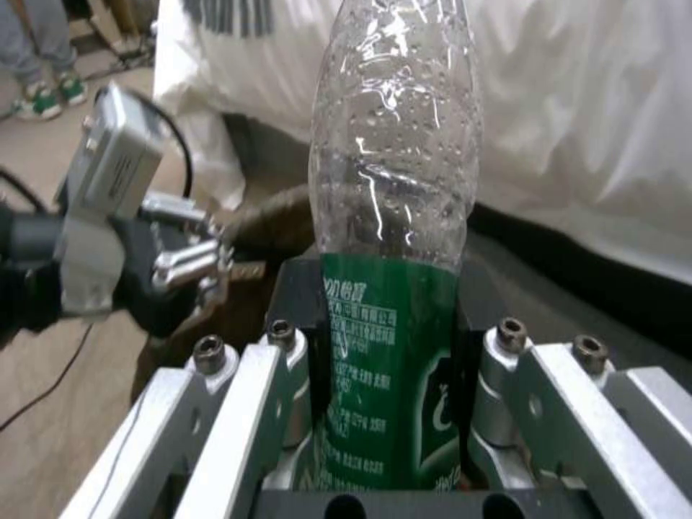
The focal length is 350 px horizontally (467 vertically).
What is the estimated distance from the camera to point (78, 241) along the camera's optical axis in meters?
0.21

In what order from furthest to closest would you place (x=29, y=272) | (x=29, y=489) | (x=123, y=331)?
(x=123, y=331), (x=29, y=489), (x=29, y=272)

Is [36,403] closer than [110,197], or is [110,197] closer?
[110,197]

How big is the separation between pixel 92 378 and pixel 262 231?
29.37 inches

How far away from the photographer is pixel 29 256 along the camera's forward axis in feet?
0.63

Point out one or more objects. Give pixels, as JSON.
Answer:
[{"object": "green label", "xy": [386, 376]}]

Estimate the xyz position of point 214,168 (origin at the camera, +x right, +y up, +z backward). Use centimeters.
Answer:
(-41.1, 20.6, -107.5)

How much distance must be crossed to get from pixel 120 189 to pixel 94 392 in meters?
0.72

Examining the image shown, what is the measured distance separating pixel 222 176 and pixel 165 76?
27.7cm

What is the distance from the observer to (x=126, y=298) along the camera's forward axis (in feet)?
0.79

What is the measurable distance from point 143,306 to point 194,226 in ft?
0.20

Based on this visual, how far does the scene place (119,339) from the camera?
0.84 meters

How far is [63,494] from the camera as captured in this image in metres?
0.64

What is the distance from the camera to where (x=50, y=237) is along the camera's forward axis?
201 mm

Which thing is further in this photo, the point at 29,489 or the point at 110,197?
the point at 29,489

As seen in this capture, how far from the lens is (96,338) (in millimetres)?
850

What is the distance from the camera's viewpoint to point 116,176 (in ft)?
0.71

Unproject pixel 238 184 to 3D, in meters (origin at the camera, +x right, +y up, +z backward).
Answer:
(-0.352, 0.175, -1.119)
